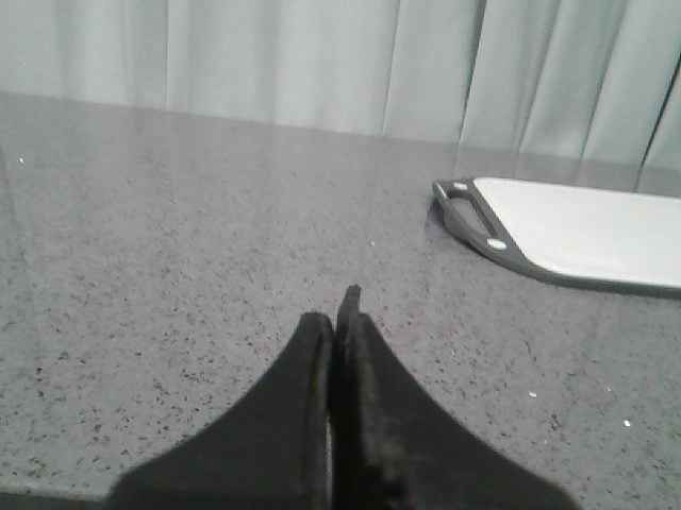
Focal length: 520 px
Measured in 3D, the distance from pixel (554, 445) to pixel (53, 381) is 8.9 inches.
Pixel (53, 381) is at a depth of 9.3 inches.
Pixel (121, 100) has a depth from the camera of 30.2 inches.
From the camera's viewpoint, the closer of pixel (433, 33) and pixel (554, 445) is pixel (554, 445).
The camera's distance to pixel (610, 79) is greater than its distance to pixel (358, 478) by 26.7 inches.
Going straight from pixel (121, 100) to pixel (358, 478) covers 31.5 inches.
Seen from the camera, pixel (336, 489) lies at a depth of 3.4 inches.
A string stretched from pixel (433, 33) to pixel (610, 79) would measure 10.4 inches.
